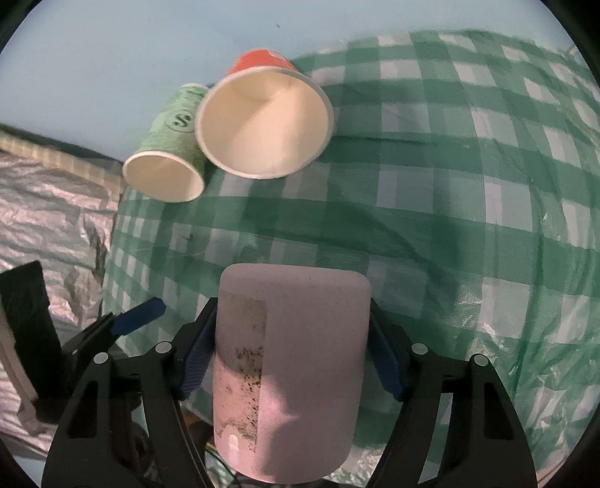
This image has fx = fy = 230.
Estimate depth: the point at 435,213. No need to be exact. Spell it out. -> eleven centimetres
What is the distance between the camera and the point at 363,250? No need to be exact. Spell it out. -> thirteen centimetres
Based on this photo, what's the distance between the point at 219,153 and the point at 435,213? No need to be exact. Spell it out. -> fifteen centimetres
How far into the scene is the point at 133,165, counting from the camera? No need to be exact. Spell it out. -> eighteen centimetres
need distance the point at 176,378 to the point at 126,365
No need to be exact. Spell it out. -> two centimetres
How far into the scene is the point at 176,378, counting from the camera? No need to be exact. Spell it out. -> six centimetres
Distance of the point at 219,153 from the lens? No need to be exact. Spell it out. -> fifteen centimetres
